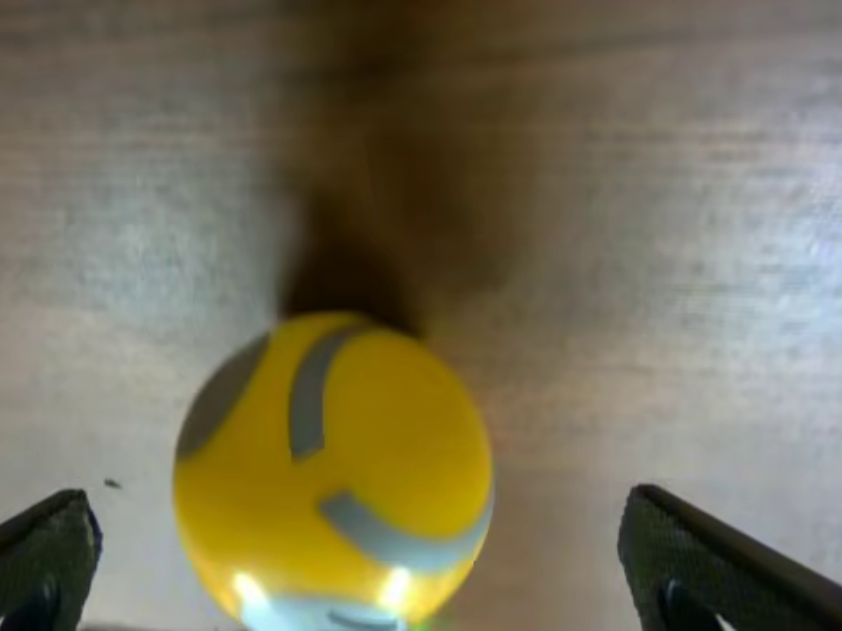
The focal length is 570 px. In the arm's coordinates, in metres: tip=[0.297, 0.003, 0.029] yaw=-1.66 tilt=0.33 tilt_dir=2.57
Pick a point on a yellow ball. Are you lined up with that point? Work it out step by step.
Yellow ball: pixel (335, 481)
Going straight down, the gripper lands at: (389, 347)
Error right in the image ≈ -0.003 m
Error up in the image ≈ 0.019 m (measured parallel to the ground, though from here the point appears below the landing spot)
Image right, in the arm's axes = (cos(yaw), sin(yaw)) = (cos(-1.66), sin(-1.66)) = (-0.089, -0.996)
Image up, in the arm's axes = (-sin(yaw), cos(yaw)) = (0.996, -0.089)
Move = error right × image right + error up × image up = -0.003 × (-0.089, -0.996) + 0.019 × (0.996, -0.089) = (0.019, 0.001) m
New position = tip + move = (0.297, 0.003) + (0.019, 0.001) = (0.316, 0.004) m
Length of the move = √(0.019² + 0.001²) = 0.019 m
Lined up (within 0.02 m)? 0.019 < 0.02, so yes
